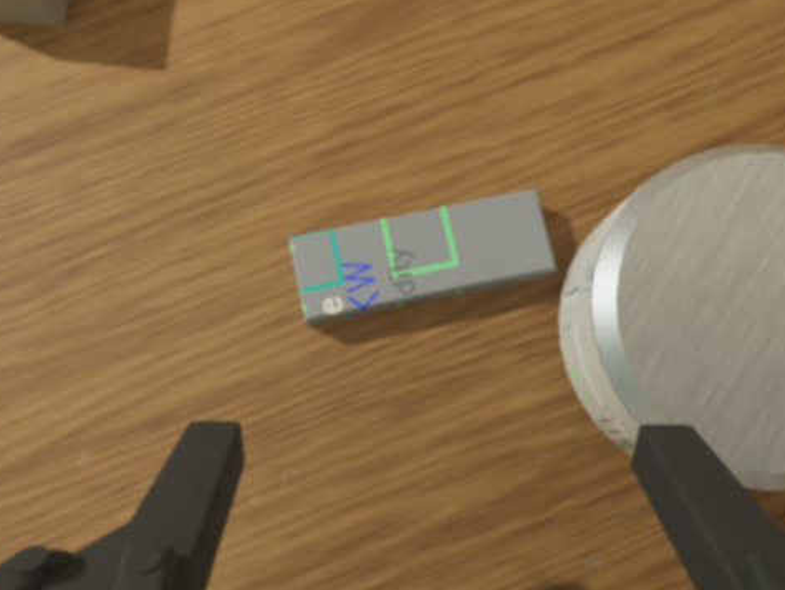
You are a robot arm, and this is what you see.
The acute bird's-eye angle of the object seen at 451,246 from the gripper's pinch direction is 13 degrees.
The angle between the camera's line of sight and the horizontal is 78 degrees.
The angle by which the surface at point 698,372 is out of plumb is 90 degrees.
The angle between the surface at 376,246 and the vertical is 90 degrees.
